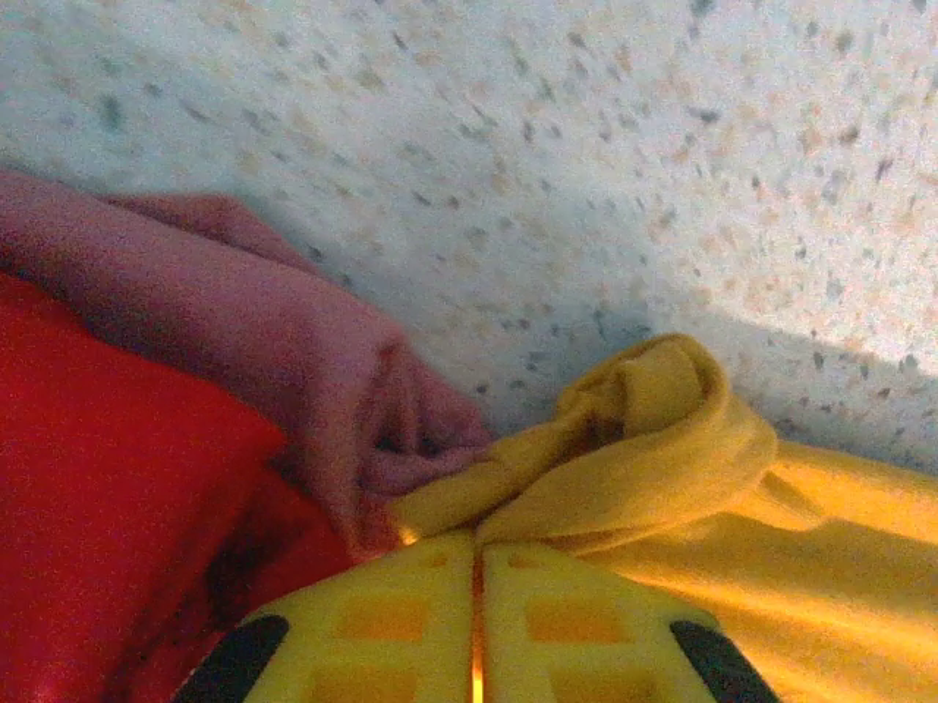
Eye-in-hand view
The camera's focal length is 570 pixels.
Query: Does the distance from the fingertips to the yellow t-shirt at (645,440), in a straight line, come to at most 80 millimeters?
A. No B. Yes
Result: B
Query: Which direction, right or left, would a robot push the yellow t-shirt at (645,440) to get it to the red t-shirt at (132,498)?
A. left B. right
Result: A
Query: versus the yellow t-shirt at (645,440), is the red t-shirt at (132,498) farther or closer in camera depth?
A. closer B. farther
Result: A
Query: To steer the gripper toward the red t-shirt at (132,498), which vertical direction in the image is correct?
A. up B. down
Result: A
